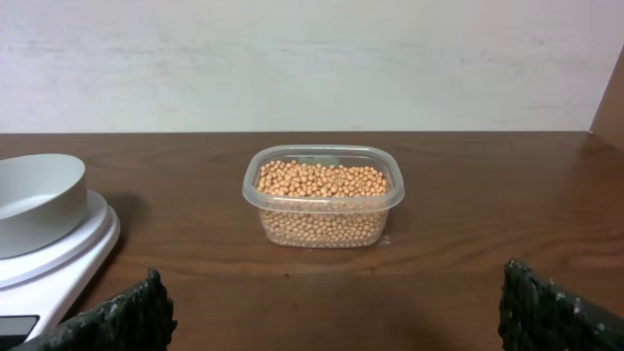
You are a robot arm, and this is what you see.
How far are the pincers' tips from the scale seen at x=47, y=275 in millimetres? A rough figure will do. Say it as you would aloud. two hundred ninety-nine millimetres
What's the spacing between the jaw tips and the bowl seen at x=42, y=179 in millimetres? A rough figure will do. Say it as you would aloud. three hundred sixty-three millimetres
